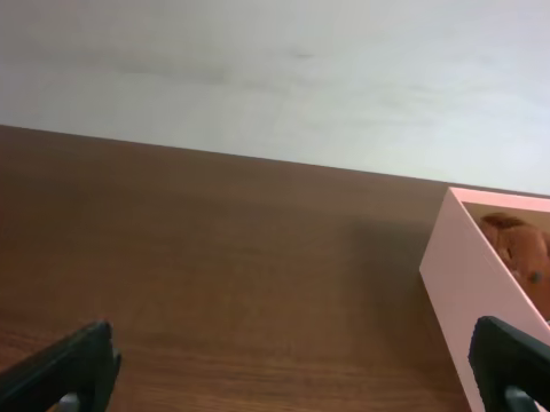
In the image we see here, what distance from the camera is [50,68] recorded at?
612mm

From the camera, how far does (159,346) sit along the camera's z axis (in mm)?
297

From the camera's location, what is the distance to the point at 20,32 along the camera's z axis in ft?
1.94

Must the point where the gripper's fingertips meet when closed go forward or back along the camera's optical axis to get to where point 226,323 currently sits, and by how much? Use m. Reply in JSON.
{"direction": "forward", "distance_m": 0.226}

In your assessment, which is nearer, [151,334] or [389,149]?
[151,334]

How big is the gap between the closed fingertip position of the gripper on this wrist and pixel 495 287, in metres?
0.22

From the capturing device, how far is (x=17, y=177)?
0.51m

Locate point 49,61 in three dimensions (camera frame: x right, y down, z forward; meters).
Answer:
(-0.353, -0.228, 0.607)

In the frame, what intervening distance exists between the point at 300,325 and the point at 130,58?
0.49m

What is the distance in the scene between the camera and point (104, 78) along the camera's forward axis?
0.61m

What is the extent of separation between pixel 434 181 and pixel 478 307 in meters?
0.38

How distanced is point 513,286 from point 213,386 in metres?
0.22

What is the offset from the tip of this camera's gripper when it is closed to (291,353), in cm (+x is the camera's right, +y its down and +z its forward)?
(0.8, 8.4, 20.2)

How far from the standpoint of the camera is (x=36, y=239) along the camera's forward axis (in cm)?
40.3

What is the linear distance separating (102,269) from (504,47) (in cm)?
58.7

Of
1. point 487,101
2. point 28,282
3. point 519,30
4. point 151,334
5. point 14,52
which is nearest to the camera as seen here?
point 151,334

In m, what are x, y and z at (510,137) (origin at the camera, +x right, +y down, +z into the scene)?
(0.376, -0.109, 0.567)

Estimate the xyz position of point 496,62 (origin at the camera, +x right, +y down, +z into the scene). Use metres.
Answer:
(0.322, -0.209, 0.516)

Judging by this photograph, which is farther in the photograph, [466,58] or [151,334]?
[466,58]

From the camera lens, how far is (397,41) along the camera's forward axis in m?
0.52

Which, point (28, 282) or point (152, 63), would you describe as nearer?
point (28, 282)

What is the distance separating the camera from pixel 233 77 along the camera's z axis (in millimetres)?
580

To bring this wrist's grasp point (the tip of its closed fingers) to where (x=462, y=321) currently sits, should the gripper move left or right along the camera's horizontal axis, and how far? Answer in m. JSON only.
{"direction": "right", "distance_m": 0.147}

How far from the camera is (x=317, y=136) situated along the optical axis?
1.996ft

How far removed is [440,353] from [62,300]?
328 mm

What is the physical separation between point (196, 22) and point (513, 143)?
20.69 inches

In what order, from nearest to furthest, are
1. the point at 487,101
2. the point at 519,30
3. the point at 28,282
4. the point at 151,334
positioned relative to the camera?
the point at 151,334, the point at 28,282, the point at 519,30, the point at 487,101
